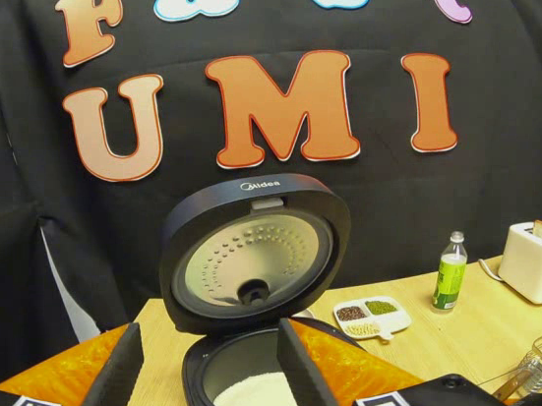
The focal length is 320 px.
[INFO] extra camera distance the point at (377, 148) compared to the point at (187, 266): 42cm.
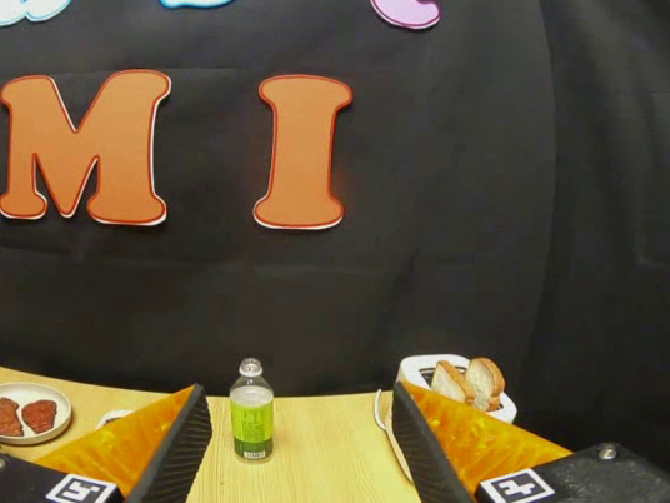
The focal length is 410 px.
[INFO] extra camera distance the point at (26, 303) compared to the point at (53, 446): 19cm.
